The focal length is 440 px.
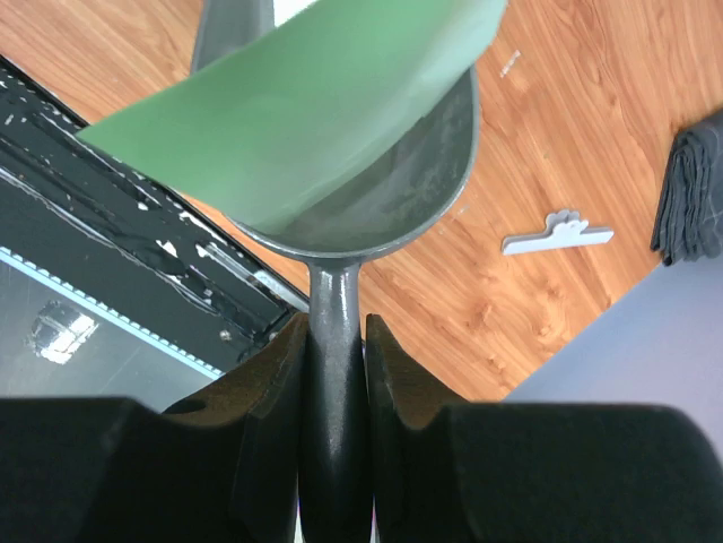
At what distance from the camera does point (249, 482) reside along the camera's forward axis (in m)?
0.06

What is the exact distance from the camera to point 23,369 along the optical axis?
403mm

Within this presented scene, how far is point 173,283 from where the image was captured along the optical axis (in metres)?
0.41

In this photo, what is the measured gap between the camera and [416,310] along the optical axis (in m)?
0.51

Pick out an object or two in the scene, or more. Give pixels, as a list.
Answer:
- grey metal scoop (418,181)

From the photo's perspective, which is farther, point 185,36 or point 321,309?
point 185,36

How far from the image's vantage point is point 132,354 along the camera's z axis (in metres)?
0.43

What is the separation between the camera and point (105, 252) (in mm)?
376

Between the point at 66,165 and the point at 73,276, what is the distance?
0.317 feet

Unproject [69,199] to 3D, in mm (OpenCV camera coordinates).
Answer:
(-233, -56, 351)

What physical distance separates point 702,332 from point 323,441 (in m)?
0.64

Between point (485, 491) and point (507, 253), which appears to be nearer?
point (485, 491)

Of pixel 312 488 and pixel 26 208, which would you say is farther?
pixel 26 208

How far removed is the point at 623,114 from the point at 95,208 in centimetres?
52.6

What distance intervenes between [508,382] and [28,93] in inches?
24.31

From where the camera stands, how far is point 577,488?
0.03 metres

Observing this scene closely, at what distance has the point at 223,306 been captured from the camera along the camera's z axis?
0.43 metres

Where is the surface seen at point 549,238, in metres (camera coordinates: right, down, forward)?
(0.221, -0.035, 0.506)
